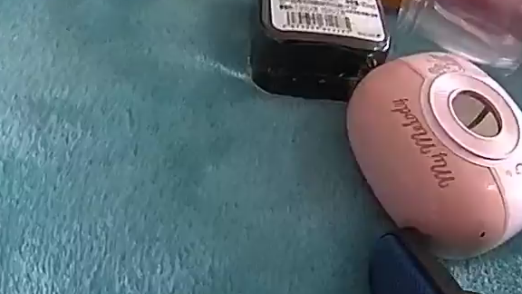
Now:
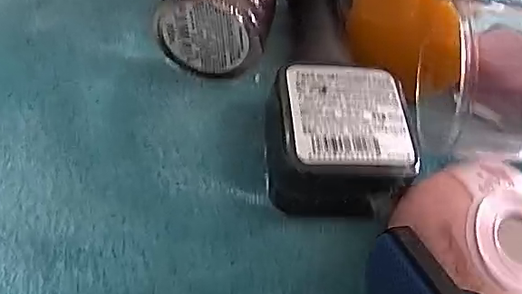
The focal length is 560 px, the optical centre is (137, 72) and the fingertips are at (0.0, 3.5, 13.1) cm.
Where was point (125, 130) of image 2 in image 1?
[122, 14]
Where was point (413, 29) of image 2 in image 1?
out of view
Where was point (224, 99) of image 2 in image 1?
out of view
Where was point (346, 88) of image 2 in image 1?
out of view
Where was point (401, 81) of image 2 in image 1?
out of view
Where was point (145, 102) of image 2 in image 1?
out of view
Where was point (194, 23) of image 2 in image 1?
out of view
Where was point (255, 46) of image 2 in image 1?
out of view
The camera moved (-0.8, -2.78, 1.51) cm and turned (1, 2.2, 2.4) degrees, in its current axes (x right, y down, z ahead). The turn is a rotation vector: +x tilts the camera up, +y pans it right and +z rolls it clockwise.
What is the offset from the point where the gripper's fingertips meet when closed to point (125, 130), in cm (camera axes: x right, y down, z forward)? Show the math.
Match in image 1: (122, 14)
Lens distortion: small
Without the rotation = (122, 14) rotated by (-1, -2.2, -2.4) degrees = (98, 25)
Shift in y = 25 - 130 = -105 px
Pixels from centre = 25 - 72 = -47 px
Depth = (focal length × move down - pixels from centre × move ahead) / shift = (560 × (-2.78) - (-47) × 1.51) / (-105) = (-1556.8 - (-70.97)) / (-105) = -1485.83 / (-105) = 14.2 cm
Right of the camera = (x - centre x) × depth / focal length = (125 - 137) × 14.2 / 560 = -0.3 cm
Down from the camera = (y - centre y) × depth / focal length = (130 - 72) × 14.2 / 560 = 1.5 cm
Offset = (right, down, depth) - fingertips = (-0.3, 1.5, 14.2) - (0.0, 3.5, 13.1) = (-0.3, -2.0, 1.1) cm
If I closed now, would that point be between the fingertips? no
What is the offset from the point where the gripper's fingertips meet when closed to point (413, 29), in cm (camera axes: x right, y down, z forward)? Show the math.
Match in image 1: out of view, so can't triangulate
Estimated depth ≈ 13.6 cm
Right of the camera ≈ 7.3 cm
Down from the camera ≈ -1.1 cm
Offset = (right, down, depth) - fingertips = (7.3, -1.1, 13.6) - (0.0, 3.5, 13.1) = (7.3, -4.6, 0.5) cm
If I closed now, would that point be between the fingertips? no
